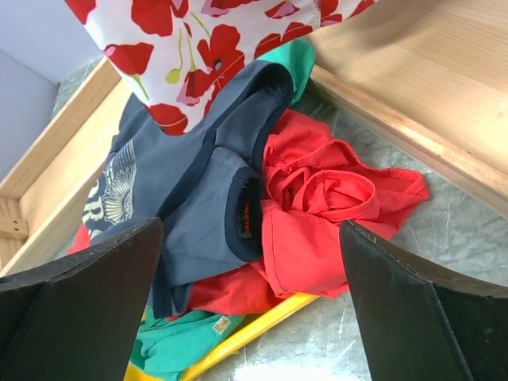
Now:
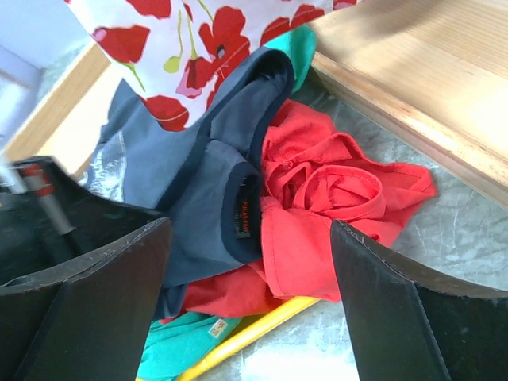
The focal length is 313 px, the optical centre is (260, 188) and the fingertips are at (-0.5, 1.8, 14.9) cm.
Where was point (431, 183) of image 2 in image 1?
[424, 187]
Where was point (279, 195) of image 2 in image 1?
[279, 198]
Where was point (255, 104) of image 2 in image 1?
[257, 113]
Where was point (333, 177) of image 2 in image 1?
[330, 181]
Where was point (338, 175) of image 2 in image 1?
[335, 179]
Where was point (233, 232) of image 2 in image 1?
[236, 233]
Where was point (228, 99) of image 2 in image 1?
[232, 109]
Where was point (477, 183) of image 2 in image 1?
[467, 186]
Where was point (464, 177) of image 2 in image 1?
[455, 181]
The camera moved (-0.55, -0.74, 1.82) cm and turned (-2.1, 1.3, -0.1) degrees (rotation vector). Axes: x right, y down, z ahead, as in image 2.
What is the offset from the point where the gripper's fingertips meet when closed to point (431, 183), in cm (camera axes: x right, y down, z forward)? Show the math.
In image 1: (424, 187)
Lens distortion: small
Corrected for the turn = (424, 187) rotated by (2.1, -1.3, 0.1) degrees = (415, 176)
Disparity in x = 415 - 431 = -16 px
Pixels from centre = 415 - 260 = 155 px
Depth = (focal length * move right - pixels from centre * move ahead) / disparity = (313 * (-0.55) - 155 * 1.82) / (-16) = (-172.15 - 282.1) / (-16) = -454.25 / (-16) = 28.4 cm
Right of the camera ≈ 15.7 cm
Down from the camera ≈ -0.5 cm
Offset = (right, down, depth) - fingertips = (15.7, -0.5, 28.4) - (-0.5, 1.8, 14.9) = (16.2, -2.3, 13.5) cm
Would the fingertips close on that exact spot? no
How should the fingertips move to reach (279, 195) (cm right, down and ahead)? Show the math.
In image 1: (279, 198)
Lens distortion: small
Corrected for the turn = (279, 198) rotated by (2.1, -1.3, 0.1) degrees = (272, 187)
Disparity in y = 187 - 195 = -8 px, too small to triangulate
Estimated depth ≈ 27.6 cm
Right of the camera = (x - centre x) * depth / focal length = (279 - 260) * 27.6 / 313 = 1.7 cm
Down from the camera = (y - centre y) * depth / focal length = (195 - 188) * 27.6 / 313 = 0.6 cm
Offset = (right, down, depth) - fingertips = (1.7, 0.6, 27.6) - (-0.5, 1.8, 14.9) = (2.2, -1.2, 12.7) cm
Would the fingertips close on that exact spot? no
